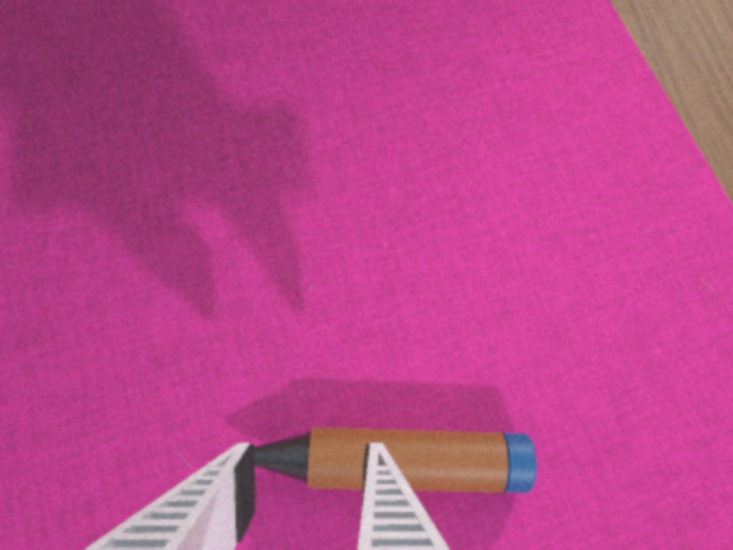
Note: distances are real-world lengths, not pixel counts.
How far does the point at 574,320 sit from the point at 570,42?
0.135 metres

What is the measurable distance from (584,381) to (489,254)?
0.191ft

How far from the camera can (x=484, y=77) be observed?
0.837 ft

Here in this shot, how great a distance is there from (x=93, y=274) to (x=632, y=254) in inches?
8.01

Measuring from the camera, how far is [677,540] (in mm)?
188

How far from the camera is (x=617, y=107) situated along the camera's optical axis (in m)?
0.251

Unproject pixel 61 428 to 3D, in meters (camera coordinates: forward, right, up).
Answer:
(0.197, -0.099, -0.050)

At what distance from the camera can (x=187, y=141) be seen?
239 millimetres

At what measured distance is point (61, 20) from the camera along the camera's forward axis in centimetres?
25.9

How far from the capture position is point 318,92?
25.0cm

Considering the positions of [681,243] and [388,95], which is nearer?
[681,243]

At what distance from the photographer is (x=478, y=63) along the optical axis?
258 mm

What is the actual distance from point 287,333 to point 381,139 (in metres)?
0.089

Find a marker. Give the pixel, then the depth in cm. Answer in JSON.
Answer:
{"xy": [413, 457], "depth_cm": 17.8}

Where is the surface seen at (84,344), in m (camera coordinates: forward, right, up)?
(0.208, -0.096, -0.024)

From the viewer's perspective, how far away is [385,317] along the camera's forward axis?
0.701 feet
